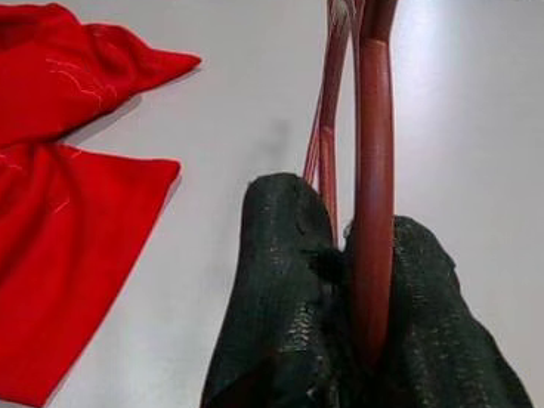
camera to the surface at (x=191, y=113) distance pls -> Roughly 0.388 m.
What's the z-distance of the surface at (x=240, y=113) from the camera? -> Roughly 0.386 m.
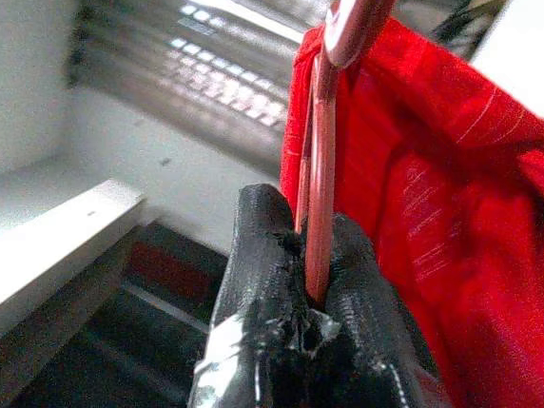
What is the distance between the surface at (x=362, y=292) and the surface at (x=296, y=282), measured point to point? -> Roughly 0.010 m.
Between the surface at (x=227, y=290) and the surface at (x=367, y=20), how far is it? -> Roughly 0.048 m.
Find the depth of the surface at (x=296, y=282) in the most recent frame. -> Roughly 0.061 m.
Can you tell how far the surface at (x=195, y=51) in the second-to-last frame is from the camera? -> Roughly 0.479 m.
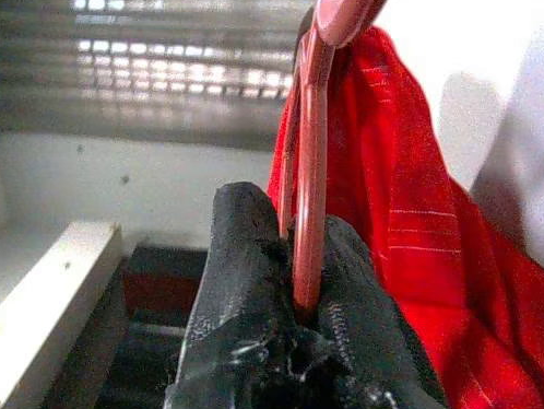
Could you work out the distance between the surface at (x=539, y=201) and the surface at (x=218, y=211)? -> Roughly 0.158 m.
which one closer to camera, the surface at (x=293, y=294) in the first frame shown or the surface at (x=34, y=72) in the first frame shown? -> The surface at (x=293, y=294) in the first frame shown.
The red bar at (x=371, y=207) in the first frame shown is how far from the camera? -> Roughly 0.067 m.
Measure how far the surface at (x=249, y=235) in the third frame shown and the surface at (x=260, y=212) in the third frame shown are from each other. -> Roughly 0.009 m.
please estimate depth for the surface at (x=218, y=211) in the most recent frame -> Roughly 0.083 m.
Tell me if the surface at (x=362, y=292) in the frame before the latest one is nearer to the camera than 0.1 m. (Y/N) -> Y.
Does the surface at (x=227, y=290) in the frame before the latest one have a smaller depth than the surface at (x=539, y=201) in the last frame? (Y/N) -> Y.
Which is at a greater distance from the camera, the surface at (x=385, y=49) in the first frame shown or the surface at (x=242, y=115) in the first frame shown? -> The surface at (x=242, y=115) in the first frame shown.
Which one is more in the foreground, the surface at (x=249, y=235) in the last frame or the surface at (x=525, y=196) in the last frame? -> The surface at (x=249, y=235) in the last frame.
